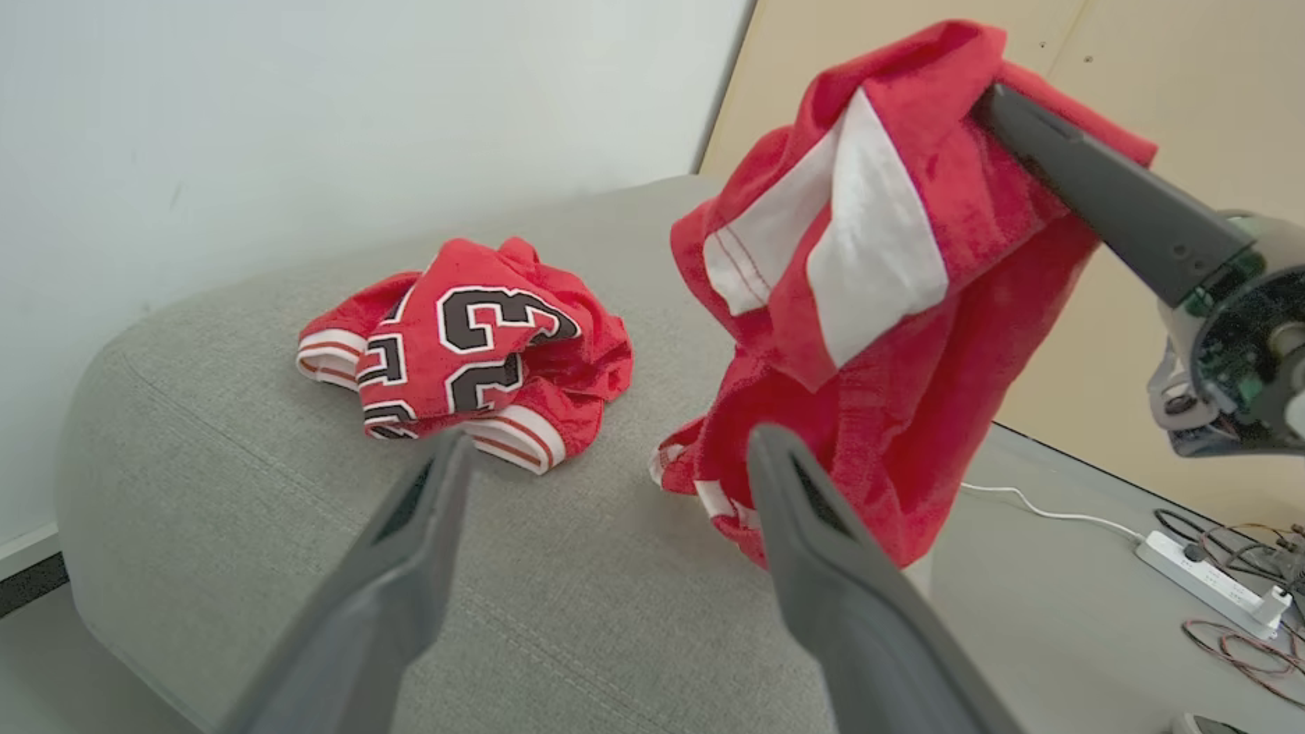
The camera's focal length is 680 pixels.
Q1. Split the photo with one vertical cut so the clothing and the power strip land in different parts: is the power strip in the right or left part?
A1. Right

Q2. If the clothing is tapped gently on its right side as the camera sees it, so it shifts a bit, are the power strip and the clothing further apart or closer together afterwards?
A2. Further apart

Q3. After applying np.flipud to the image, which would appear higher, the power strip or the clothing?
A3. The power strip

